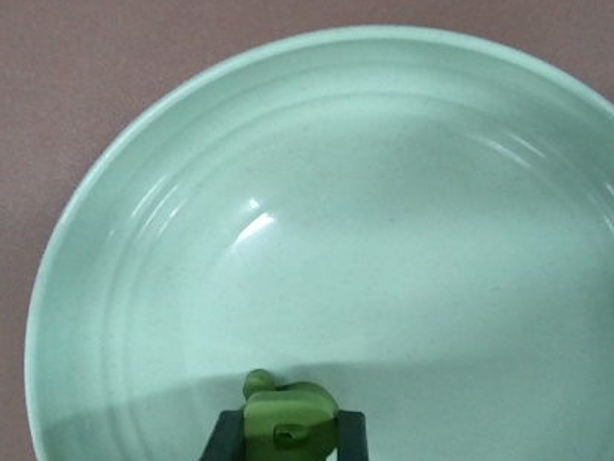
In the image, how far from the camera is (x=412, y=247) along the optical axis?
0.176 metres

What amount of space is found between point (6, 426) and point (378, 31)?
174 millimetres

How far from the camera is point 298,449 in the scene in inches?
5.94

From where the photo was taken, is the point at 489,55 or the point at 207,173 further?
the point at 207,173

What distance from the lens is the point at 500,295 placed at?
0.175 metres

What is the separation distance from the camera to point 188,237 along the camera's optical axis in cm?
17.8

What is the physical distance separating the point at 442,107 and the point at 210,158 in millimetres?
69

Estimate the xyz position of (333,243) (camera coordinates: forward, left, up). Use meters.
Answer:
(0.177, -0.008, -0.004)

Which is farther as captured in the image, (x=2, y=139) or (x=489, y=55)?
(x=2, y=139)

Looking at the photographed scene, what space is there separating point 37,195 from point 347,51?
0.355 ft

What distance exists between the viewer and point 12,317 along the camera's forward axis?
0.626 feet

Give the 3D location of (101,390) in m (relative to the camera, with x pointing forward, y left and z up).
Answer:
(0.180, 0.064, -0.050)

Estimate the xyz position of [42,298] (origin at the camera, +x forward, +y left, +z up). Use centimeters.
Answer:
(16.1, 7.3, -1.9)

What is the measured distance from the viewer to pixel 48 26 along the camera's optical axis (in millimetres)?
180

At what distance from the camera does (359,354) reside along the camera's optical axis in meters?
0.181

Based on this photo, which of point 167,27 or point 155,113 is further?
point 167,27

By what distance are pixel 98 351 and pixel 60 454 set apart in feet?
0.103

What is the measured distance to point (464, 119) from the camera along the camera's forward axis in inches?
6.54

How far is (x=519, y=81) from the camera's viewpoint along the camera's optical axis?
14.9cm

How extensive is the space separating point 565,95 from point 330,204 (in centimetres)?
7.1

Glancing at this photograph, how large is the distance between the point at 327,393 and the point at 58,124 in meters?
0.119
